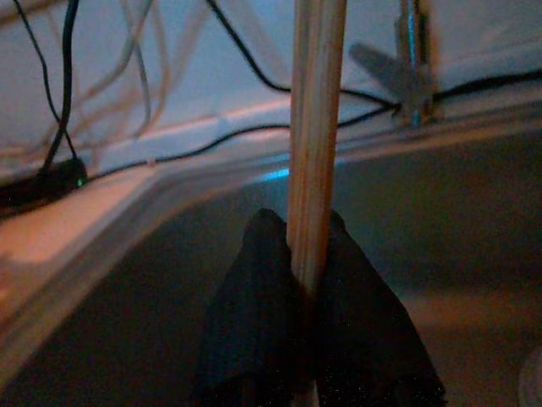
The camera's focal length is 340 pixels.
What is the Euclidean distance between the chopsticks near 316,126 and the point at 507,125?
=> About 27.4 cm, straight-line.
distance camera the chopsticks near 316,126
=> Estimated at 7.0 cm.
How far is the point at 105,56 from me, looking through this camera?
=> It's 37.5 cm away.
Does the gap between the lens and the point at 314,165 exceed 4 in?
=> No
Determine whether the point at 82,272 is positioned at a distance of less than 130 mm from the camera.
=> No
